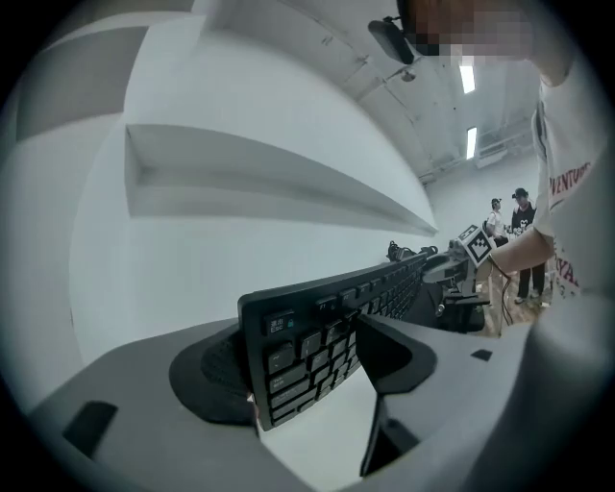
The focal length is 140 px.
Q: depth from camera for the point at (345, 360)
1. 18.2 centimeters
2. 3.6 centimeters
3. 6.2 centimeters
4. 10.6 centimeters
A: 4
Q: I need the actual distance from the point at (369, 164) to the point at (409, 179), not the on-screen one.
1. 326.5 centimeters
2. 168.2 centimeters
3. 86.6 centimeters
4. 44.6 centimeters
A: 2
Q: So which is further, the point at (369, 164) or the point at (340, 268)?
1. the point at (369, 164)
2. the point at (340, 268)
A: 1
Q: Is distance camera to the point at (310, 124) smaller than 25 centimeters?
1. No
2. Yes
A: 1
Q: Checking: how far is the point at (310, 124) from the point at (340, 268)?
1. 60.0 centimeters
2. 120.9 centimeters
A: 1
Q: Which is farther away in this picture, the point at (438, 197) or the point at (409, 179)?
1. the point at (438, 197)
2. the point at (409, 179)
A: 1
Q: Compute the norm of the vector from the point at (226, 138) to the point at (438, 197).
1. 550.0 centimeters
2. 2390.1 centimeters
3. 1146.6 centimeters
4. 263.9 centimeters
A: 1
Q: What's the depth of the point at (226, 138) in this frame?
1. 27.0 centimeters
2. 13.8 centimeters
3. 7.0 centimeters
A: 1
